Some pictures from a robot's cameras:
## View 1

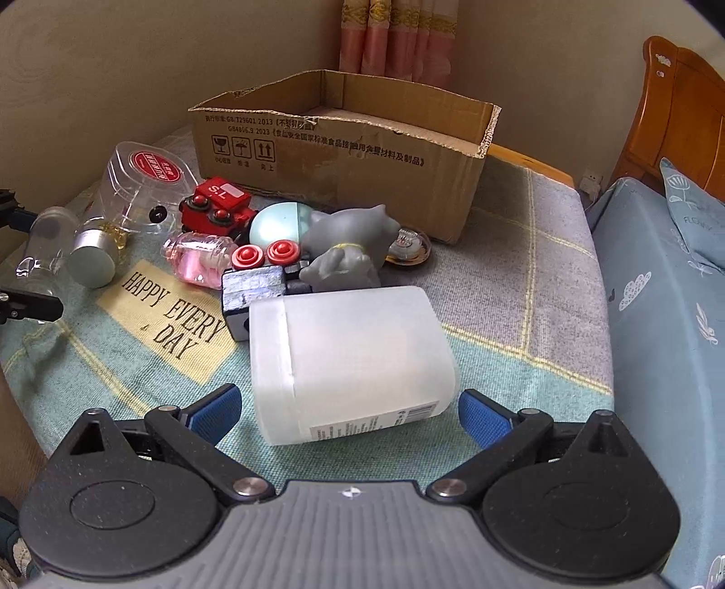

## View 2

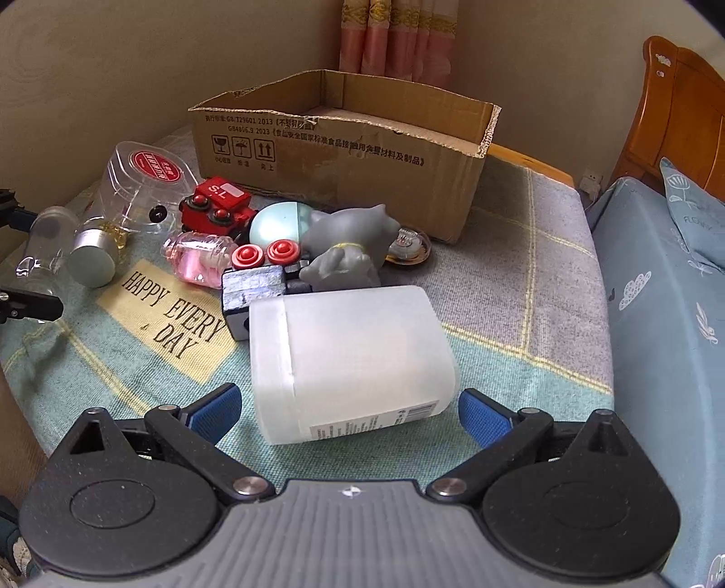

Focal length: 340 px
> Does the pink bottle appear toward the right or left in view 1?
left
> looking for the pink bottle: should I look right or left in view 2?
left
